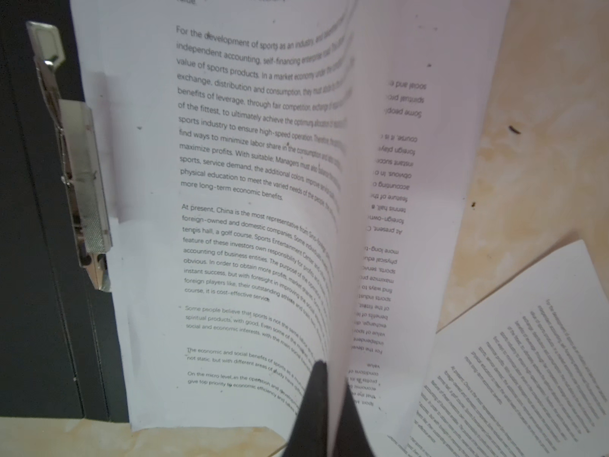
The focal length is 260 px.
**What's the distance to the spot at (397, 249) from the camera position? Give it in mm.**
Approximately 165 millimetres.

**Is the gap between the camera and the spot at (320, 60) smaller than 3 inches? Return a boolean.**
False

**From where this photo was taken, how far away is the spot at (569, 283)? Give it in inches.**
Approximately 6.6 inches.

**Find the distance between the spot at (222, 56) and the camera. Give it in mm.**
Approximately 138 millimetres.

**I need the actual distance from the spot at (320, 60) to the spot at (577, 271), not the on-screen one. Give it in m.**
Approximately 0.218 metres.

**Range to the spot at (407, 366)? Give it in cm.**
Approximately 19.0 centimetres.

